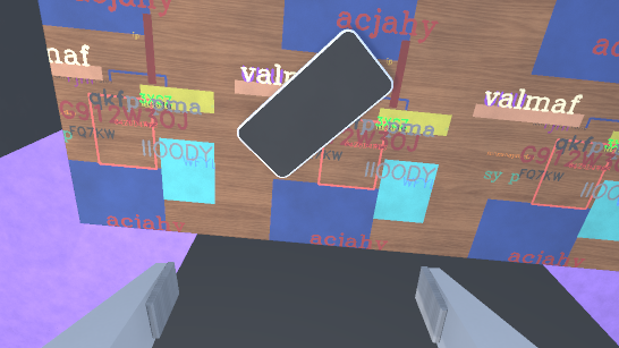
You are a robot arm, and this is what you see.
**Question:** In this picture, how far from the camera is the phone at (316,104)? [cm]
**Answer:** Approximately 35.9cm.

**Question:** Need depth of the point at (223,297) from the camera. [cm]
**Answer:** Close to 80.0cm.

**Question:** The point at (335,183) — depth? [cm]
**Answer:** Estimated at 40.4cm.

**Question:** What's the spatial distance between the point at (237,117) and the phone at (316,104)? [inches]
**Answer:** About 3.3in.

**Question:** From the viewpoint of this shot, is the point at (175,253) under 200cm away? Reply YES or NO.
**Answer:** YES

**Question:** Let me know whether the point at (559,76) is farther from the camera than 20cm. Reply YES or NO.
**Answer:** YES

